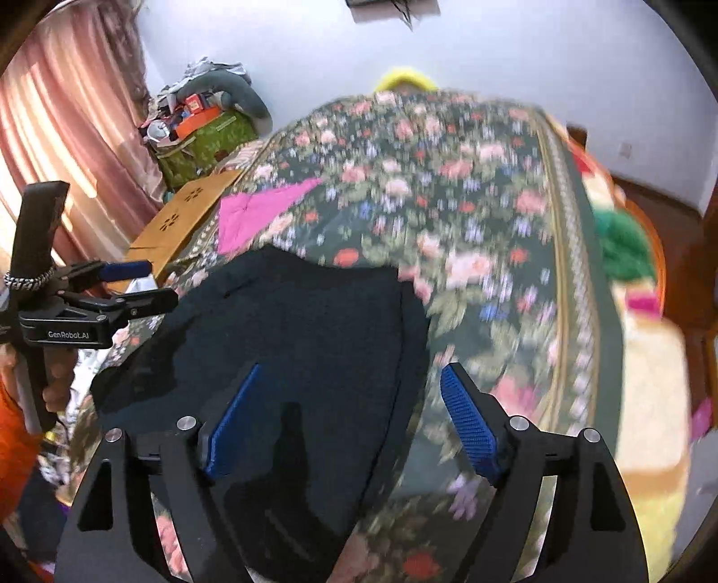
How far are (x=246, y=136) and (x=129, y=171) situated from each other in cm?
82.7

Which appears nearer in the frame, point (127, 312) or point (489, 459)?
point (489, 459)

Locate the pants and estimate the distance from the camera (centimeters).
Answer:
[287,332], 19.9 centimeters

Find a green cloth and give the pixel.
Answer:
(624,242)

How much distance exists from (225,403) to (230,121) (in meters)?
1.796

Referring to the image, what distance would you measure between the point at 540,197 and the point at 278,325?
0.353m

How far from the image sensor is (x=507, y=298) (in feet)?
0.721

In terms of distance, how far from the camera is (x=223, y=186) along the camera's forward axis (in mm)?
738

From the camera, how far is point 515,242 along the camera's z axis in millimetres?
260

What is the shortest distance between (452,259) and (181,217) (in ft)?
2.532

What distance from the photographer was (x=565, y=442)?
5.6 cm

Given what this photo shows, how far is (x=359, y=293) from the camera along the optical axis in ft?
0.712

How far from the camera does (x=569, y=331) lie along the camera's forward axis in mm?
166

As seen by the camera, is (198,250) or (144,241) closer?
(198,250)

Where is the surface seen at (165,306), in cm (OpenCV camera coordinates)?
(-13.9, 0.6, 17.5)

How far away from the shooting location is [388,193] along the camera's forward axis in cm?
36.3

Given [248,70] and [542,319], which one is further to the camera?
[248,70]

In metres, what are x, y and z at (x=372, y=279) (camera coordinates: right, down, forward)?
(0.017, -0.015, 0.225)

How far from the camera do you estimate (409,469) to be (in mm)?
148
